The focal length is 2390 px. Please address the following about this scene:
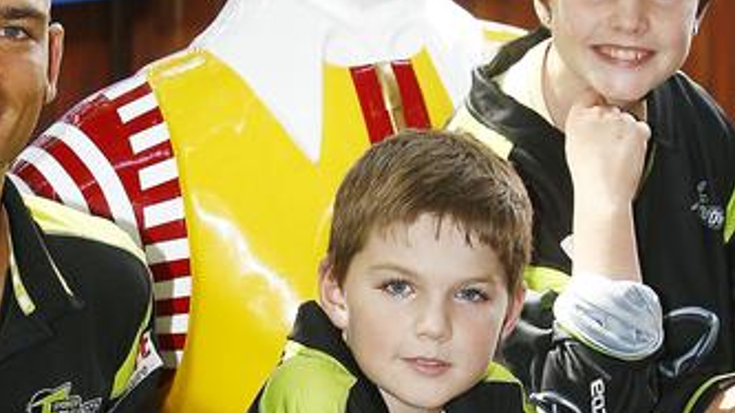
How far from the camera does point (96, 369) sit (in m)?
2.49

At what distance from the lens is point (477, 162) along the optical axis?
2.48m

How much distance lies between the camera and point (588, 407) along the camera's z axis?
267 cm

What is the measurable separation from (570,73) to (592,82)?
44 millimetres

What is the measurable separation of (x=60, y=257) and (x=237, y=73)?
40 centimetres

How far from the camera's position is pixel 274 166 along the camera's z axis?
2765mm

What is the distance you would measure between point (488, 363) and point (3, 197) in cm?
54

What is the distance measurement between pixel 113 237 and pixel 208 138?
21 cm

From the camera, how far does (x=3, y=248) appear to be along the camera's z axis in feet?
8.05

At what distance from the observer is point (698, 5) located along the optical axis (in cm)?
284

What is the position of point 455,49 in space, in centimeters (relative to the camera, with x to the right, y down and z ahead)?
(11, -19, 295)

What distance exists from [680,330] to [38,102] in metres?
0.89

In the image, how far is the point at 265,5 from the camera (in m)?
2.85

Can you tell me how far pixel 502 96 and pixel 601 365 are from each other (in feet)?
1.18

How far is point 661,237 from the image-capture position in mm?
2890

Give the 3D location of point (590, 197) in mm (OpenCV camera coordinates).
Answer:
(248, -10, 2667)

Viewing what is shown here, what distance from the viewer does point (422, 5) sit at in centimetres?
293

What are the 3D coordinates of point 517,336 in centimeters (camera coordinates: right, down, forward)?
(17, 15, 274)
